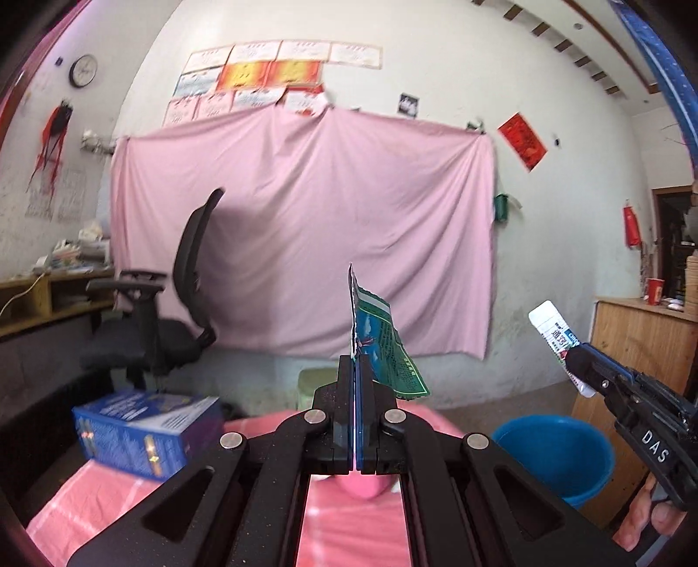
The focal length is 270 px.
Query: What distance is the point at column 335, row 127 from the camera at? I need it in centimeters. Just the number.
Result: 104.7
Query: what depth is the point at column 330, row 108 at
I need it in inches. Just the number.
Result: 40.7
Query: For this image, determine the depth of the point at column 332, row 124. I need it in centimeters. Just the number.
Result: 104.4
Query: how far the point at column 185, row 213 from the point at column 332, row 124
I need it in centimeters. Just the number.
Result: 77.3
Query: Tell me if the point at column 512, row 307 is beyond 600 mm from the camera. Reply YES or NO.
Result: YES
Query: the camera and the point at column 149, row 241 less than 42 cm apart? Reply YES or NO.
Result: NO
